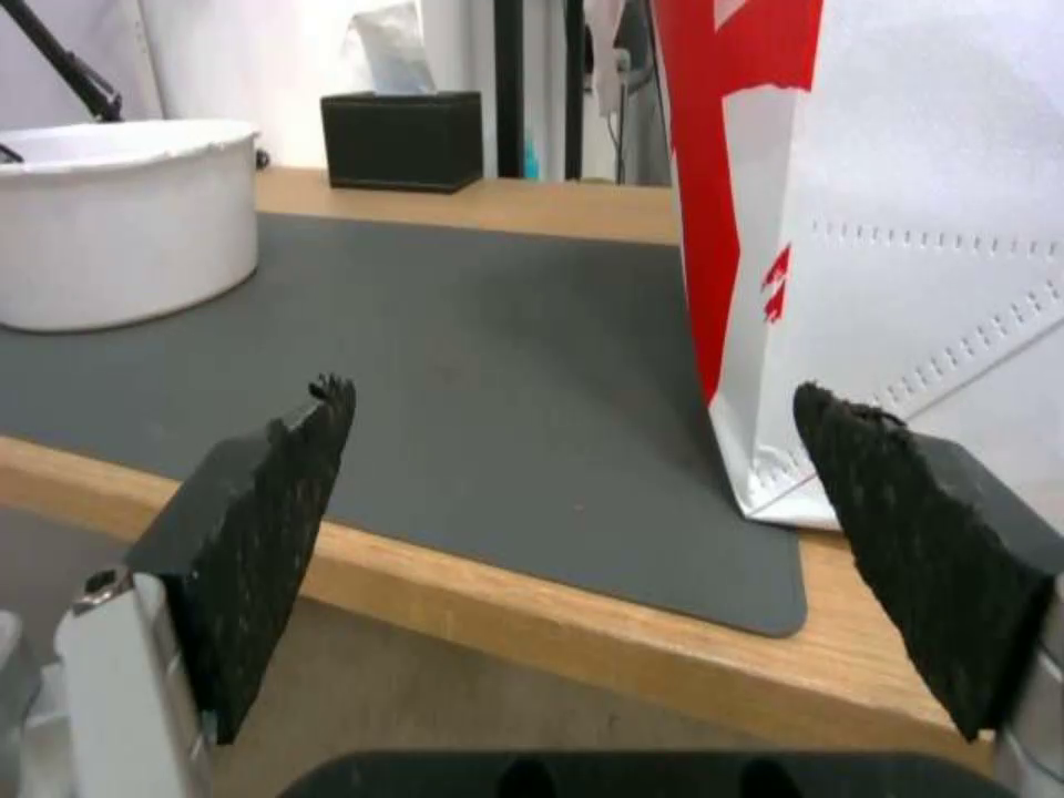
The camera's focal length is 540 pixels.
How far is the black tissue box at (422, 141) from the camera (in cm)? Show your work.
Real size ≈ 22.7 cm
Edge pixels: (326, 143), (481, 141)
Apparent size = √((481 - 326)² + (143 - 141)²) = 155 px
Distance = focal length × real size / apparent size = 540 × 22.7 / 155 = 79.1 cm
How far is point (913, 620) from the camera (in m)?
0.092
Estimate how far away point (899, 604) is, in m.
0.095
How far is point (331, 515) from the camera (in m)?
0.249
